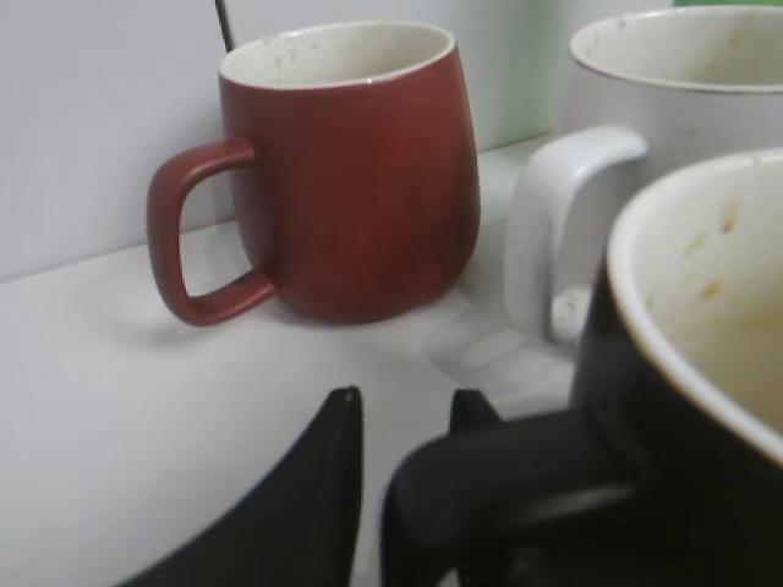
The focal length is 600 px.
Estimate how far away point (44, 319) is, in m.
0.233
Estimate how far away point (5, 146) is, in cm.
23.8
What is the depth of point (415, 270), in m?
0.199
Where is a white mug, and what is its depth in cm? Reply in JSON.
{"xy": [675, 88], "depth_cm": 13.5}
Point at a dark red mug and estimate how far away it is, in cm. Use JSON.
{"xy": [349, 147], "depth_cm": 17.3}
